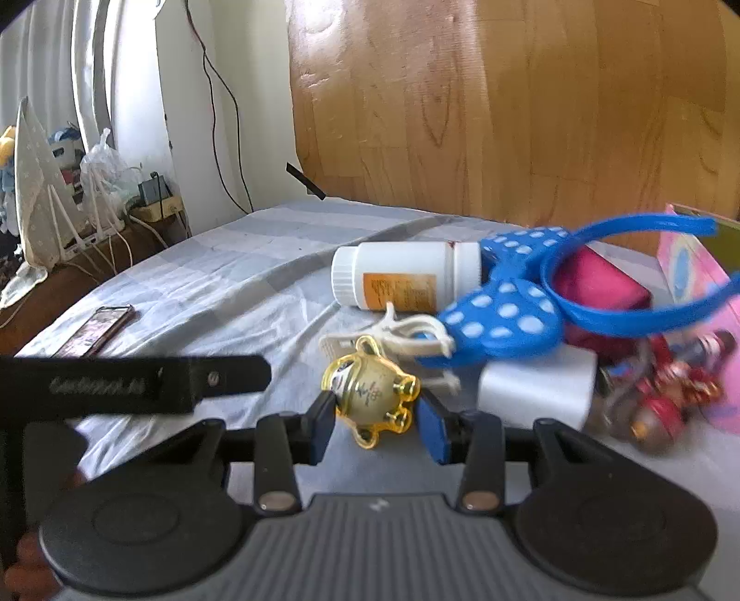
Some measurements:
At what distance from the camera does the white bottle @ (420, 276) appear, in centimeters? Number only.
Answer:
22.4
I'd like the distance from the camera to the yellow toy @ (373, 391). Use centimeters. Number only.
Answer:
13.2
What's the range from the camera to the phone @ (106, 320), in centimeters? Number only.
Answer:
30.6
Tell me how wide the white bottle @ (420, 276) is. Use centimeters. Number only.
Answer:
4.9
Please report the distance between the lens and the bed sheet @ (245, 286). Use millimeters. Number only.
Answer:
304
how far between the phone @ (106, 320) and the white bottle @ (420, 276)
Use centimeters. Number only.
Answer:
35.1
